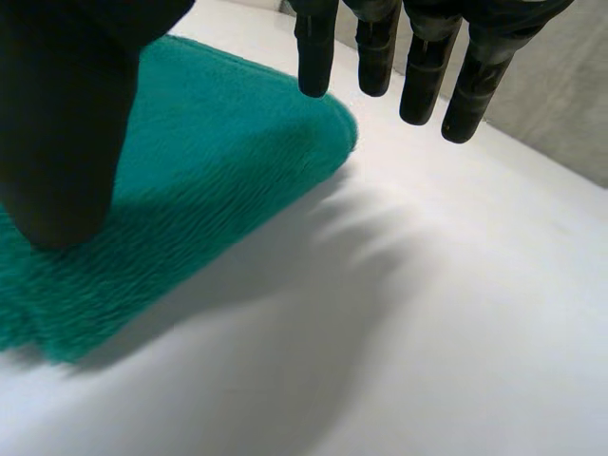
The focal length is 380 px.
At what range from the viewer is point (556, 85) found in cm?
51.7

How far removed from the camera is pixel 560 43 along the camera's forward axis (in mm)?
503

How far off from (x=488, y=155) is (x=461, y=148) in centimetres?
4.4

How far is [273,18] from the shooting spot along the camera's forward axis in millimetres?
719

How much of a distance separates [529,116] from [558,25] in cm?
12.0

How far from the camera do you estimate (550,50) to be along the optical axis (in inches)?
20.17

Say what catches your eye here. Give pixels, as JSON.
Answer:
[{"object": "towel", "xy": [210, 171]}]

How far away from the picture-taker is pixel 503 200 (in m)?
0.35

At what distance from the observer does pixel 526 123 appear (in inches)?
21.78

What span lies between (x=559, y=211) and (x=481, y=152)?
113 millimetres

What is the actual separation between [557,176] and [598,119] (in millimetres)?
101

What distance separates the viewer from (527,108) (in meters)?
0.55

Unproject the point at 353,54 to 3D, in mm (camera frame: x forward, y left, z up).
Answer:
(679, -97, 310)

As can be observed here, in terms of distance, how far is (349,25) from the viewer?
71.8 cm

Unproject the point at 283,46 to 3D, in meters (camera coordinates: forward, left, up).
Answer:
(0.570, 0.026, 0.274)
